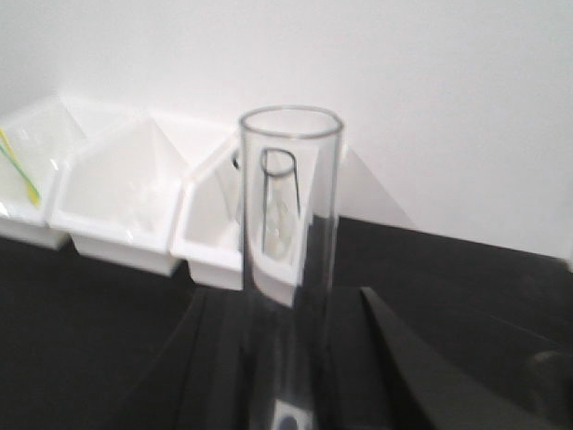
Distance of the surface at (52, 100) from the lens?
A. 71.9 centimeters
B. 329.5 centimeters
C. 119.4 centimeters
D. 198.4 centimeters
A. 71.9 centimeters
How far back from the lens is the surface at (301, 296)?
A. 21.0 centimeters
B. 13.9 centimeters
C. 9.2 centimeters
C. 9.2 centimeters
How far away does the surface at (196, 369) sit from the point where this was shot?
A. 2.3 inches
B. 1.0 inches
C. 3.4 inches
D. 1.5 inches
C. 3.4 inches
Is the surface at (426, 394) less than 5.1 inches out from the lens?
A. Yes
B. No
A. Yes
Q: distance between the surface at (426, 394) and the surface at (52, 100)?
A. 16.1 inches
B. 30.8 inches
B. 30.8 inches
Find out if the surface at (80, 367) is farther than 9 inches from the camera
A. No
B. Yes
B. Yes
